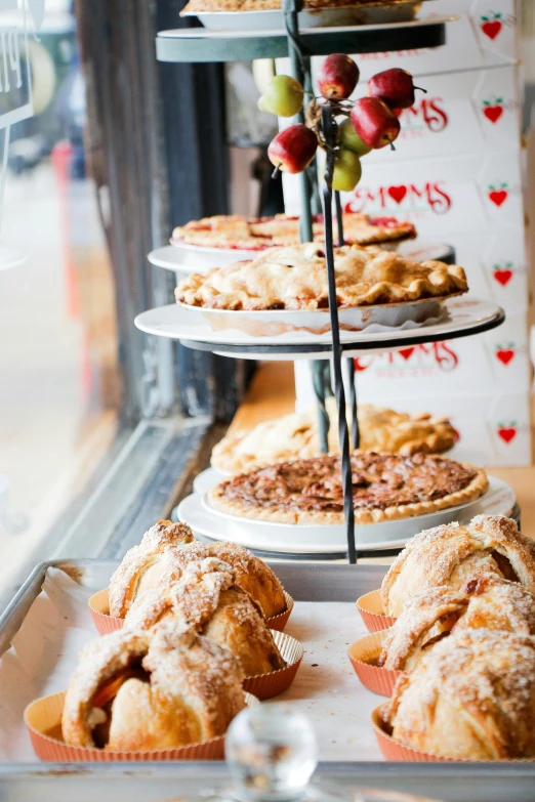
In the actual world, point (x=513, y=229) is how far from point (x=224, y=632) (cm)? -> 109.5
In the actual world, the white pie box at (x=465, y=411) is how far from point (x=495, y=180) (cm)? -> 27.3
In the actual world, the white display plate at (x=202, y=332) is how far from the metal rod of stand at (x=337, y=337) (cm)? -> 13.5
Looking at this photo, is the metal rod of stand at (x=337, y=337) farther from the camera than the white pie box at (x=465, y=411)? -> no
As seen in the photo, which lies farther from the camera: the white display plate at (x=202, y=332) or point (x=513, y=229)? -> point (x=513, y=229)
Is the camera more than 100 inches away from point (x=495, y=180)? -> no
